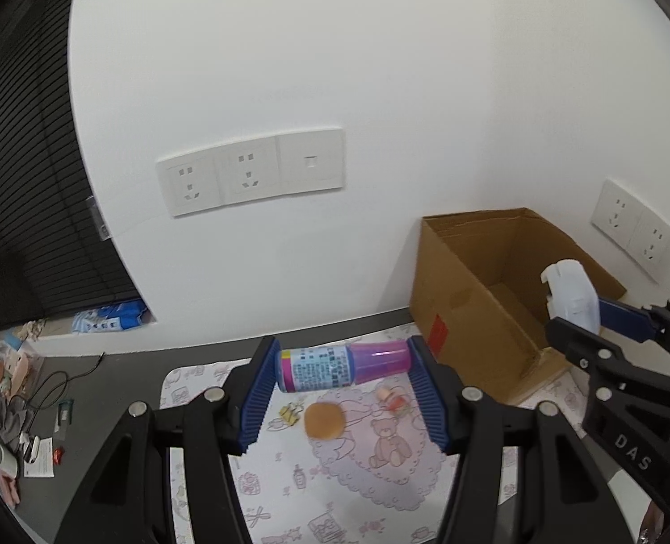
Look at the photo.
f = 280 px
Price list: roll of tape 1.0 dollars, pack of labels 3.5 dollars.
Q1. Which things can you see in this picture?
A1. There is a labelled bottle held in a gripper, an open cardboard box, a printed mat, wall sockets, a cable and a round tan object.

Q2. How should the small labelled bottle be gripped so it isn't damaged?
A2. Gently, without squeezing hard

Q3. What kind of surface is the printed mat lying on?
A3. It is lying on a dark grey tabletop against a white wall.

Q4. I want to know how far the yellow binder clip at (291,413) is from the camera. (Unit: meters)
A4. The image puts the yellow binder clip at (291,413) at a depth of 0.396m.

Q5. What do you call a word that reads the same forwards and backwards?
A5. A palindrome

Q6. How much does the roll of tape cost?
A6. 1.0 dollars

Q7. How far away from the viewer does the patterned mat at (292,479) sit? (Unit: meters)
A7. Along the camera's viewing axis, the patterned mat at (292,479) is 0.310m out.

